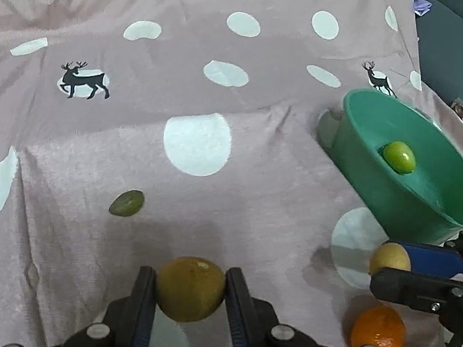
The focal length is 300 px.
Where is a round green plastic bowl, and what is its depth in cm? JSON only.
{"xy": [373, 113], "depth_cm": 31.8}
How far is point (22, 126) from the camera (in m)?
0.26
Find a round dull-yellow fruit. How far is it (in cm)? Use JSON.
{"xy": [191, 283], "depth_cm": 10.4}
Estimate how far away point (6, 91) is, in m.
0.30
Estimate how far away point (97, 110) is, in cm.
29.9
